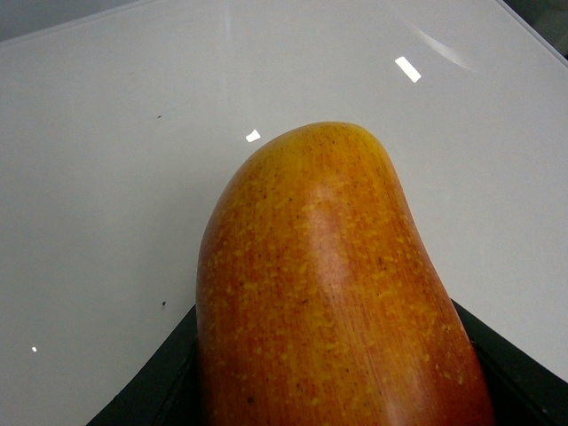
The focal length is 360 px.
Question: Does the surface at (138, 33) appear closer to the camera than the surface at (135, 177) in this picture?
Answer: no

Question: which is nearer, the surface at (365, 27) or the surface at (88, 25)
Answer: The surface at (88, 25) is closer to the camera.

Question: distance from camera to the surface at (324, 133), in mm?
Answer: The camera is 79 mm from the surface at (324, 133).

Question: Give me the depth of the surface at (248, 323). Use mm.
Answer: Its depth is about 62 mm.

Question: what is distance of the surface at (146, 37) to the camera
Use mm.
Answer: Depth: 166 mm.

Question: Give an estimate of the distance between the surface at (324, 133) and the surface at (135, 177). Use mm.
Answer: I'd say 93 mm.

